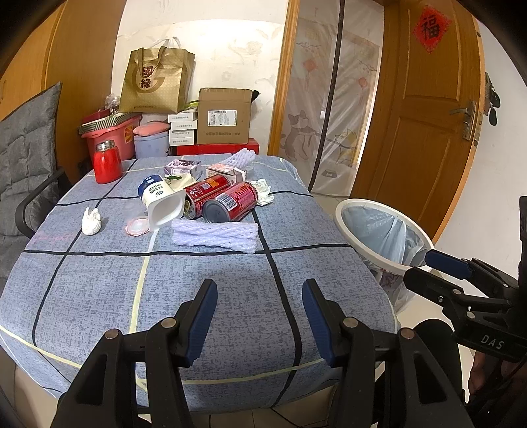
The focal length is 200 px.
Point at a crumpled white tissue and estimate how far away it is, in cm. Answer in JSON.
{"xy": [263, 194], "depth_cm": 34.9}
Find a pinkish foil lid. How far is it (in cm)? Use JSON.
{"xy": [137, 226], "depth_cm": 27.3}
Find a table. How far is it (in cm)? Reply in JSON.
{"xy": [99, 296], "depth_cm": 16.5}
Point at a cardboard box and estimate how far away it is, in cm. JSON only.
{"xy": [224, 117], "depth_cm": 80.0}
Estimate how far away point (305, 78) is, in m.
1.065
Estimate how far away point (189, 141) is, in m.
0.823
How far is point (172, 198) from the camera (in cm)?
26.5
